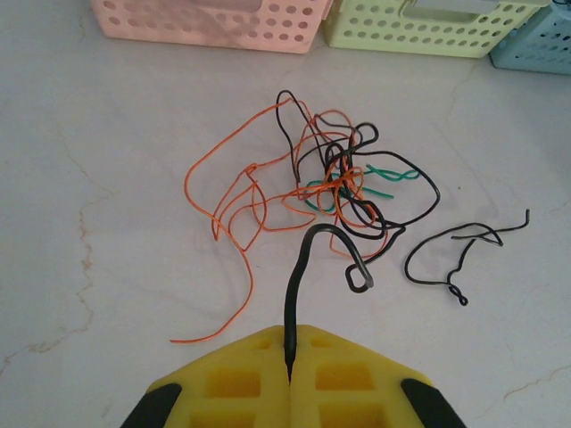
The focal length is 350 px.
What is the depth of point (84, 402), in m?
0.22
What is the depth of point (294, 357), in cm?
7.5
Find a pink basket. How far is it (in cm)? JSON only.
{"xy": [278, 26], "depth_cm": 31.0}
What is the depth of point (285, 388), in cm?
6.5
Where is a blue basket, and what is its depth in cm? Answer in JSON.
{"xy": [538, 46], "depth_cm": 37.0}
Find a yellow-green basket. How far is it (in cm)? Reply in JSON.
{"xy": [393, 26], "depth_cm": 33.8}
